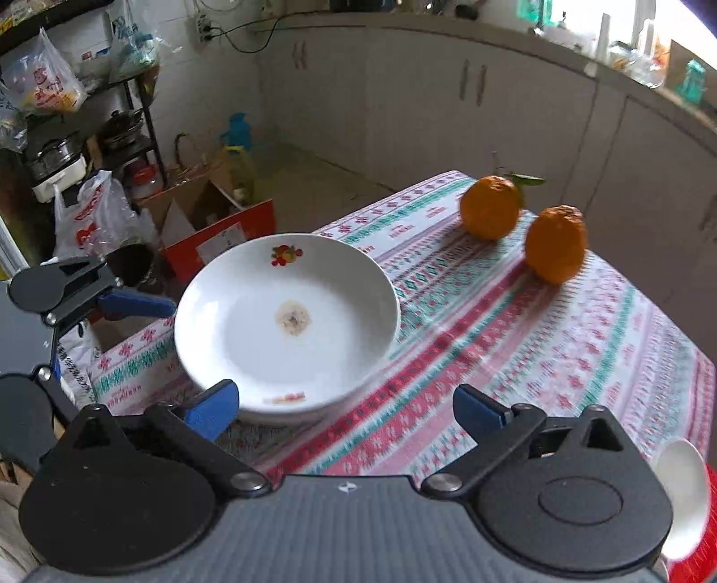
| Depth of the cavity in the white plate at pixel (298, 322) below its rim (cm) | 4 |
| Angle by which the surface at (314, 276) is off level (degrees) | 41 |
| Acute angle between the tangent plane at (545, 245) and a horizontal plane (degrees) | 80 |
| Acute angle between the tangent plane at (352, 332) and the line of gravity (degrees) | 65 |
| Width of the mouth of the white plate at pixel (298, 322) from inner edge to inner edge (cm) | 17 |
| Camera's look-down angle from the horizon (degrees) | 47 |
